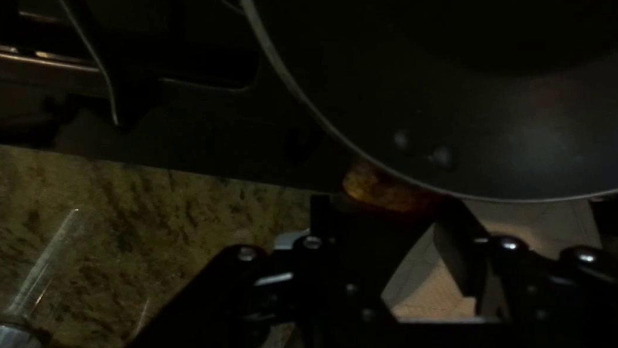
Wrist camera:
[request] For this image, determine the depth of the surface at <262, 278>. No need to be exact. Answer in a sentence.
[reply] The scene depth at the surface at <262, 278> is 0.11 meters.
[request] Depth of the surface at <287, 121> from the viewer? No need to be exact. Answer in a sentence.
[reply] Looking through the camera, the surface at <287, 121> is about 0.22 meters away.
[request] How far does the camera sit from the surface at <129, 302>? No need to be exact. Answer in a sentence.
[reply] The distance from the camera to the surface at <129, 302> comes out to 0.37 meters.
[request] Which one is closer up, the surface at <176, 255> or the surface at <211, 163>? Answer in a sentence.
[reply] Measured from the camera, the closer of the surface at <176, 255> and the surface at <211, 163> is the surface at <211, 163>.
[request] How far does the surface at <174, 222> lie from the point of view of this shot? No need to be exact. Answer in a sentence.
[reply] The scene depth at the surface at <174, 222> is 0.31 meters.
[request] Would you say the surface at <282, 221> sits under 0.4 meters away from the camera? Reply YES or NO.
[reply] YES.
